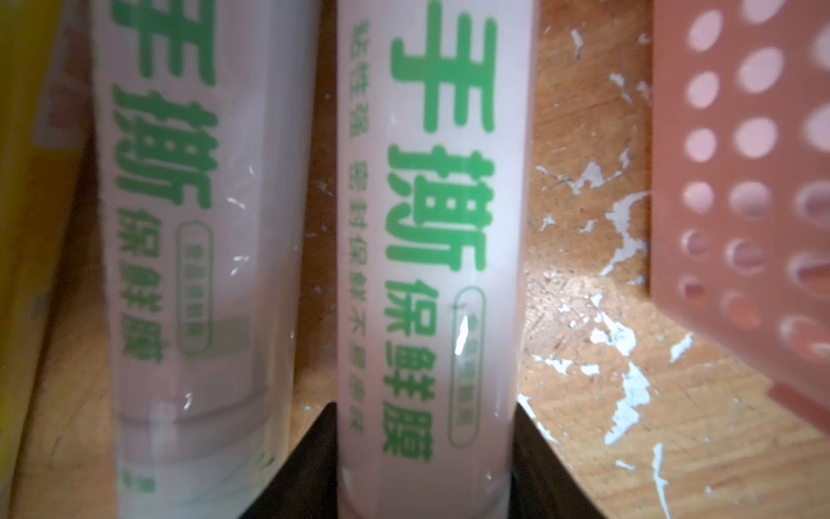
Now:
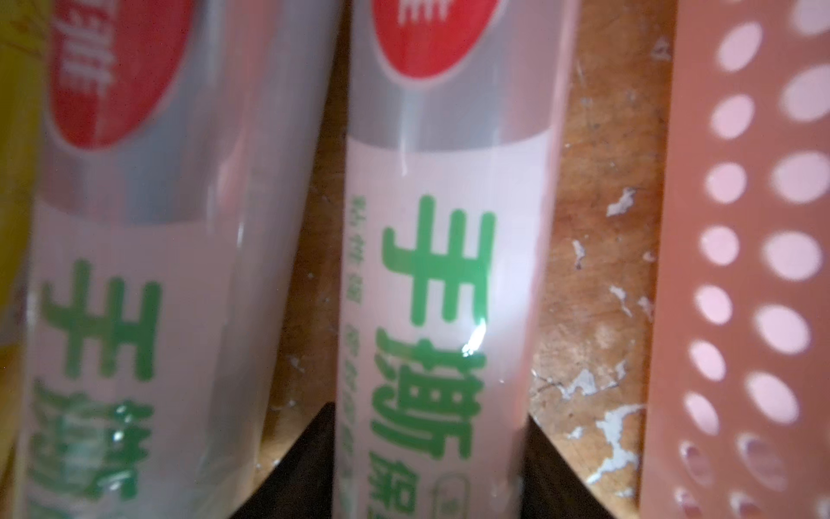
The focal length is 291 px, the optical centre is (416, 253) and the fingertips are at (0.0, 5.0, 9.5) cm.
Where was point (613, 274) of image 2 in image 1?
[611, 60]
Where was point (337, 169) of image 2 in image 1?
out of view
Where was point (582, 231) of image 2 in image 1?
[579, 18]
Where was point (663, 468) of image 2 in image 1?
[670, 252]
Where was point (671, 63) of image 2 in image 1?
out of view
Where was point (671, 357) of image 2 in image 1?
[671, 142]
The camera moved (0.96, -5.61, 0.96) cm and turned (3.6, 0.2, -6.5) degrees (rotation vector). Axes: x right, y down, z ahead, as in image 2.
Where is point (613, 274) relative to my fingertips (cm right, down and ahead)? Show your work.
Match in image 1: (611, 60)
Lens distortion: small, but non-square pixels can throw off triangulation
Depth: about 9.8 cm
Right of the camera = (x - centre x) * depth / focal length = (613 - 416) * 9.8 / 291 = 6.6 cm
Down from the camera = (y - centre y) * depth / focal length = (274 - 253) * 9.8 / 291 = 0.7 cm
Offset = (right, down, depth) - fingertips = (6.6, 0.7, 9.8) - (0.0, 5.0, 9.5) = (6.6, -4.3, 0.3) cm
Is that point where the fingertips would close? no
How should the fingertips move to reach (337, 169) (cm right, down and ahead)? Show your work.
Match in image 1: out of view, so can't triangulate
Depth: about 9.3 cm
Right of the camera: about -2.5 cm
Down from the camera: about -2.5 cm
Offset = (right, down, depth) - fingertips = (-2.5, -2.5, 9.3) - (0.0, 5.0, 9.5) = (-2.5, -7.5, -0.2) cm
Is that point where the fingertips would close? no
